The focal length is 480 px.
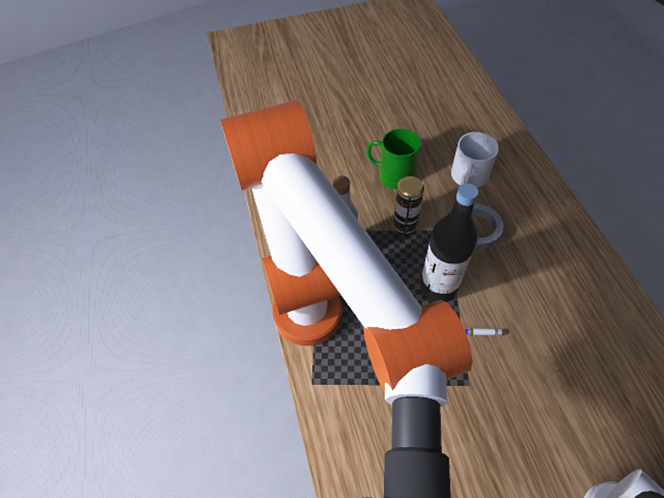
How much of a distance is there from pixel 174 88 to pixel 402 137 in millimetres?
1967

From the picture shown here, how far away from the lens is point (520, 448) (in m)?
0.813

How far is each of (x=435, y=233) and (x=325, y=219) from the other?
0.857 feet

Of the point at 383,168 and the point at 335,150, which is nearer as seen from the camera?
the point at 383,168

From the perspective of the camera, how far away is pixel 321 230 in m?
0.639

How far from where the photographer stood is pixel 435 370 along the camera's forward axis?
0.606 m

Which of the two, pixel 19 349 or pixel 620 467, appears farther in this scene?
pixel 19 349

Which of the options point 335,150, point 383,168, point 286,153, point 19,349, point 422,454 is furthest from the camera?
point 19,349

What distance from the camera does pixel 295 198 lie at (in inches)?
25.44

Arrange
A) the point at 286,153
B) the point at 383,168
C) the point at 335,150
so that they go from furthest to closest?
1. the point at 335,150
2. the point at 383,168
3. the point at 286,153

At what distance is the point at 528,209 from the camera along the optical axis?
1.084 meters

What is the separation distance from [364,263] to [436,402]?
0.195 meters

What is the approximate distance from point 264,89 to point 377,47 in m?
0.366

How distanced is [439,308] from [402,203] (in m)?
0.379

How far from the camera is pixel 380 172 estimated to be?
3.724ft

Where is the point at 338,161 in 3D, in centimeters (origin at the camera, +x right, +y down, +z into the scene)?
(1.6, -21.4, 118.4)

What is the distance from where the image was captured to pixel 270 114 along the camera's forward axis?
65.5 centimetres

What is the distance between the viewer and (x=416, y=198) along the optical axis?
957 millimetres

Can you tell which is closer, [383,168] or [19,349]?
[383,168]

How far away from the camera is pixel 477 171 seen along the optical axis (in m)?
1.075

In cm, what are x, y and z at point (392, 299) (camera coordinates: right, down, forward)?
(7.9, 6.5, 62.7)

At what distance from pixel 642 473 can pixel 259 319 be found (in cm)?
141.0

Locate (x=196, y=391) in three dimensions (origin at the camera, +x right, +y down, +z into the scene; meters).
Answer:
(-0.486, 0.512, 1.736)
